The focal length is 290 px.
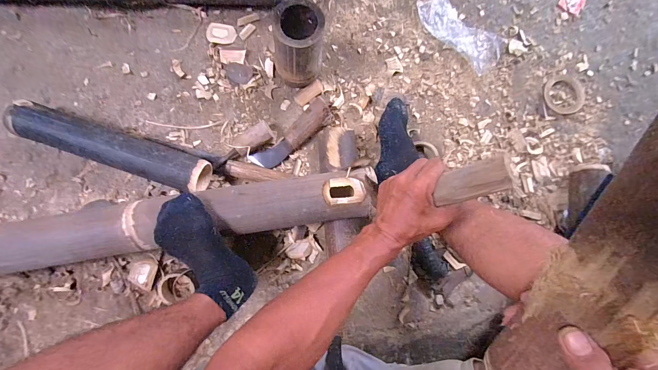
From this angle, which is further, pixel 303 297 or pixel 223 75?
pixel 223 75

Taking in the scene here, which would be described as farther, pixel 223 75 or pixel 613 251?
pixel 223 75

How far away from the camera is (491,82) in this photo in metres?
0.679

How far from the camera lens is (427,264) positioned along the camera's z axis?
61.0 cm

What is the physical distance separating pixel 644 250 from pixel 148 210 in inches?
23.59

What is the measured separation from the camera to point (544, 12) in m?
0.703

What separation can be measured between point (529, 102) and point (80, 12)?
1002mm

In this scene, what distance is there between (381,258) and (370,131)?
13.59 inches

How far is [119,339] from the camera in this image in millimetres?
303

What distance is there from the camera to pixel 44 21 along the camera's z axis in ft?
1.989

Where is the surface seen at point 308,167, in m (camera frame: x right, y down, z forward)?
(-0.043, -0.038, 0.624)

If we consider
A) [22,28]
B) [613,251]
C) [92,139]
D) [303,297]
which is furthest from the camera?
[22,28]

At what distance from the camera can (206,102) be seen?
24.40 inches

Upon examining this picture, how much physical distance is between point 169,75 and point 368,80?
16.86 inches

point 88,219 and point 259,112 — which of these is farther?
point 259,112

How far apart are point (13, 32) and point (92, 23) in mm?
155

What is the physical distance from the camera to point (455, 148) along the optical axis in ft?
2.138

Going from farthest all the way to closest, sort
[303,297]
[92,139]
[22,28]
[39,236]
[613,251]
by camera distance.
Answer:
[22,28] → [92,139] → [39,236] → [303,297] → [613,251]

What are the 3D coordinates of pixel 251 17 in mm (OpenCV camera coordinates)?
(-169, -367, 634)

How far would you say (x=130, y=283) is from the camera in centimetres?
57.8

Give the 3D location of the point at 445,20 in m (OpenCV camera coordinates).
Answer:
(0.275, -0.387, 0.684)

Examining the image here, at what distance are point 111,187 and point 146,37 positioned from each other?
0.326m

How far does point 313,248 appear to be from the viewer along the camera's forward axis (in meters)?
0.601
